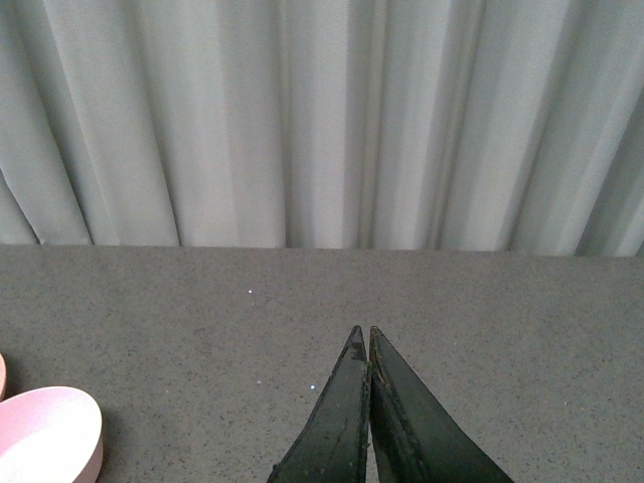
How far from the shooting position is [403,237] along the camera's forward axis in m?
0.67

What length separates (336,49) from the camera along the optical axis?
1.665 ft

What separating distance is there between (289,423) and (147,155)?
1.356 ft

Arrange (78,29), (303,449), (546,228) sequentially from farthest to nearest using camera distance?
(546,228) → (78,29) → (303,449)

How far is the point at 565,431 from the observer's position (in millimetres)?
388

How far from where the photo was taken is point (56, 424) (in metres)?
0.36

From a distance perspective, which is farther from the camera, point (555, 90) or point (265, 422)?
point (555, 90)

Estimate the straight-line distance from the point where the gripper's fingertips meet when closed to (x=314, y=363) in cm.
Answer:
36.9

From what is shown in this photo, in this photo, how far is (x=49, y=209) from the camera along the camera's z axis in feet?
2.00

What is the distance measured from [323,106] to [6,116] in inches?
16.47

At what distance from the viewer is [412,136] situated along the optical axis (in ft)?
1.91

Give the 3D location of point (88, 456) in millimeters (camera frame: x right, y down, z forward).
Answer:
(-190, 170, 322)

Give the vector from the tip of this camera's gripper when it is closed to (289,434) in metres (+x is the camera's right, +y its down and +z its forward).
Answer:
(-0.039, 0.156, 0.279)

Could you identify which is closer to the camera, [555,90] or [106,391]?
[106,391]

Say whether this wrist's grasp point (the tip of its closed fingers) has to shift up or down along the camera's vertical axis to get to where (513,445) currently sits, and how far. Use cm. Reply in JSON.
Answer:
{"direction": "down", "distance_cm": 16.5}

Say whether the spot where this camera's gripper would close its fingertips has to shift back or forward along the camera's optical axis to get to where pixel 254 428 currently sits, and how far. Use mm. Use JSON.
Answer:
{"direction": "forward", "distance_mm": 284}

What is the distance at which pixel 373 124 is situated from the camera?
590mm

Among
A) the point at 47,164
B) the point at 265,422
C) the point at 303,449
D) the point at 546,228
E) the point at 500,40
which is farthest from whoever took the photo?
the point at 546,228

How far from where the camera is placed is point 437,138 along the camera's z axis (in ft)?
1.91

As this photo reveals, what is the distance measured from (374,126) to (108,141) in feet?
1.23

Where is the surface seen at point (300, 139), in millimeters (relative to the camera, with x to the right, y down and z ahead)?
(-32, -156, 585)

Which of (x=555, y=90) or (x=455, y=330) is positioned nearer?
(x=455, y=330)

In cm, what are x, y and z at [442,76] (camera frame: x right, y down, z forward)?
(15.9, -22.6, 53.1)

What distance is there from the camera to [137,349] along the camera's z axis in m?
0.47

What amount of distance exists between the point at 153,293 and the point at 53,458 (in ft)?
0.77

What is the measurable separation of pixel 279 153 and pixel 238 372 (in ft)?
1.02

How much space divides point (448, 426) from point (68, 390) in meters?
0.40
